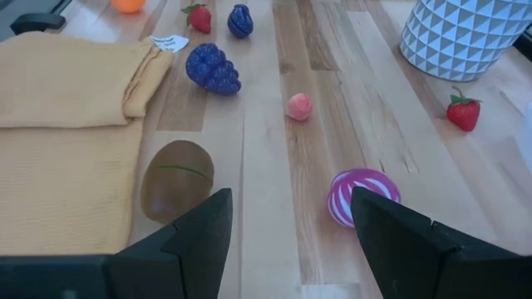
Q: Is the strawberry left or right of the robot hand?
A: Left.
Q: In the tool frame, what is the left/right and up/down move toward the small eggplant? Roughly is fine. Write numbers in words.
A: Left by five centimetres / up by ten centimetres.
Q: Please report the distance between the fingertips and the kiwi. Roughly is fine. Write numbers in words.
A: Eleven centimetres.
Q: In the image, to point at the purple grapes, up or down for the end effector?
A: Up.
Q: Quick one: is the small pink ball leftward of the tool tip? Yes or no?
A: No.
Q: Am I supposed to move up or down in my camera frame to point at the strawberry?
A: Up.
